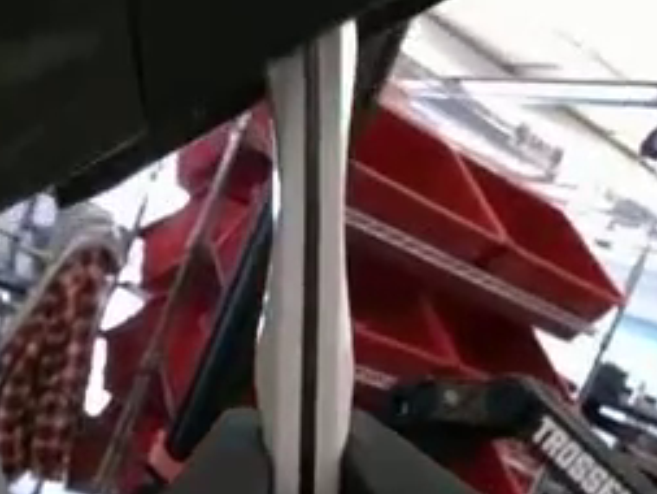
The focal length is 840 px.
the depth at point (307, 61)? Tell me briefly. 9 centimeters or so.
Which one's further back, the thin utensil @ (305, 349) or point (564, 152)? Answer in a sentence. Point (564, 152) is more distant.
Give the depth of point (375, 474) relative to the camera. Answer in a sentence. The camera is 9 centimeters from point (375, 474).
Find the distance between the thin utensil @ (305, 349) and point (123, 126). Answer in a sentence. That's roughly 3 centimeters.
So is point (284, 357) further from the camera than 5 centimeters, would you say? Answer yes or no. yes
is the camera less than 10 centimeters away from point (115, 118)
Answer yes or no. yes
Tell me the distance from the viewpoint to point (123, 126). Answer in a sentence. Its depth is about 8 centimeters.
I want to know how far point (284, 48) is from the camera. Tell me briefly. 8 centimeters.
